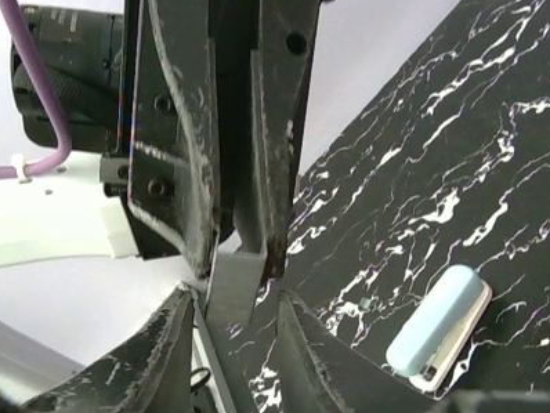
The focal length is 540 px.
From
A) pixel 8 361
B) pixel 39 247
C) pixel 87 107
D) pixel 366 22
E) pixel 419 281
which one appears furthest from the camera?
pixel 366 22

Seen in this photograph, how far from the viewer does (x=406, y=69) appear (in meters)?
0.725

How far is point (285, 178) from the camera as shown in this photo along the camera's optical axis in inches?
5.73

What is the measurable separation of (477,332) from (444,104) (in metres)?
0.289

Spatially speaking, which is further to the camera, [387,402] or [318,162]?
[318,162]

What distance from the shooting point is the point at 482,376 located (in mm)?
434

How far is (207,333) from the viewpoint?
72.9cm

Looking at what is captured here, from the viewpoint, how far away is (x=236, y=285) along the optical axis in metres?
0.131

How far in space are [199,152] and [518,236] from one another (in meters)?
0.410

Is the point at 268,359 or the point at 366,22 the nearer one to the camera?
the point at 268,359

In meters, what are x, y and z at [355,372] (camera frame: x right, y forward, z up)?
(0.013, 0.089, -0.027)

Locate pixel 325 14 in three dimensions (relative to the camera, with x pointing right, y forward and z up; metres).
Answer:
(0.064, 0.716, 0.247)

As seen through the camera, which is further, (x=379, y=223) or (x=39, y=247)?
(x=379, y=223)

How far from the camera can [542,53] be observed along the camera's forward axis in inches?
22.72

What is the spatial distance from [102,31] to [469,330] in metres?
0.366

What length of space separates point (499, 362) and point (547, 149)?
204mm

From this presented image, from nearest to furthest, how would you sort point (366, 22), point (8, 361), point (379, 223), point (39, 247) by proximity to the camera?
point (39, 247) → point (8, 361) → point (379, 223) → point (366, 22)

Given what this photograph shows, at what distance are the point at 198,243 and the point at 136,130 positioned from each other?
0.069 metres

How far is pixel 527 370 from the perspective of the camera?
413mm

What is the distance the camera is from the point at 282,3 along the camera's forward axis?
18.0 centimetres

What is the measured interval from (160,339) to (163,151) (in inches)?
3.90

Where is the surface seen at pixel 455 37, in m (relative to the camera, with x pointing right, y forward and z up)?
(0.221, 0.689, 0.207)

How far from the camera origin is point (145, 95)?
18.8cm
